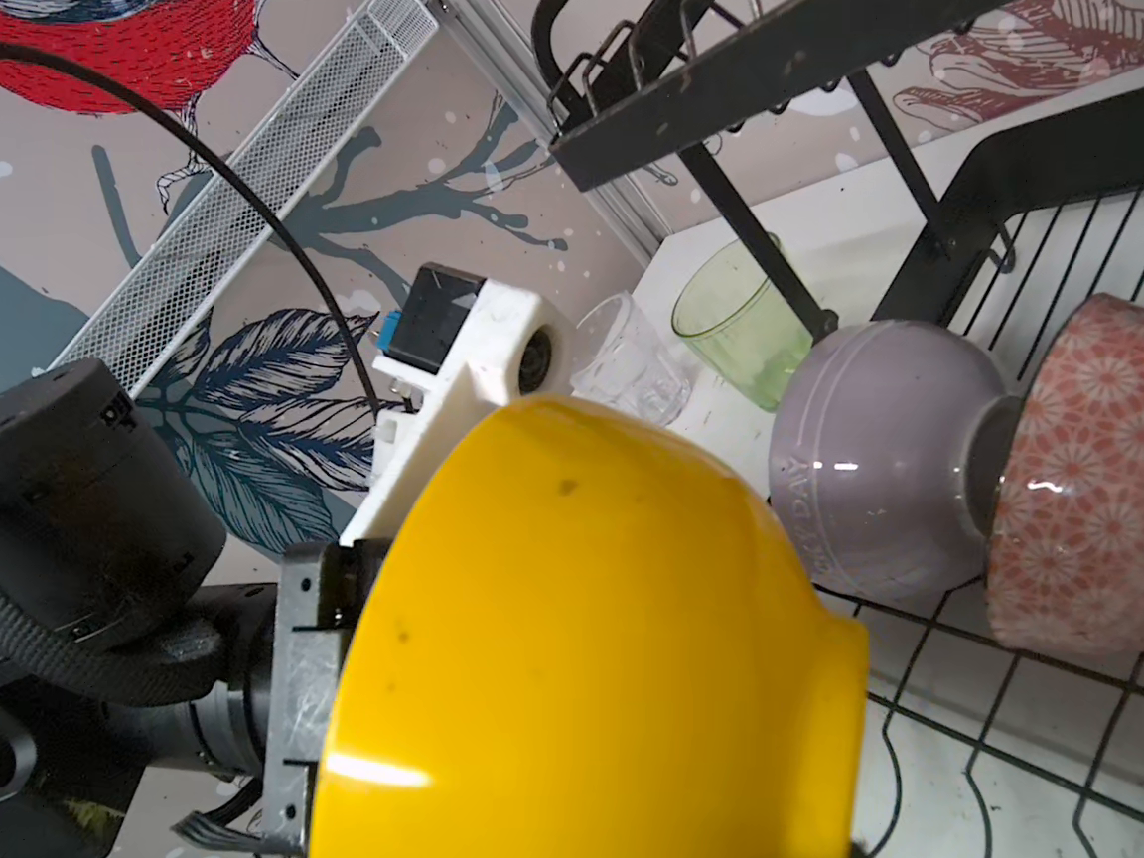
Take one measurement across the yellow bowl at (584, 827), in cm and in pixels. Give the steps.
Actual span ≈ 6.1 cm
Opposite edges: (331, 723), (853, 785)
Span in the image = √((853 − 331)² + (785 − 723)²) = 526 px
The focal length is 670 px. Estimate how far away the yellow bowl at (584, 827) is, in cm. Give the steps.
Distance = focal length × actual span ÷ span in the image = 670 × 6.1 ÷ 526 = 7.8 cm
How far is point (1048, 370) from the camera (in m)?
0.195
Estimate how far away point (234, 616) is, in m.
0.195
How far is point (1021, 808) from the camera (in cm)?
24.3
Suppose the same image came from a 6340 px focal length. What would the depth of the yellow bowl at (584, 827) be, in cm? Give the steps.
Distance = focal length × actual span ÷ span in the image = 6340 × 6.1 ÷ 526 = 73.5 cm
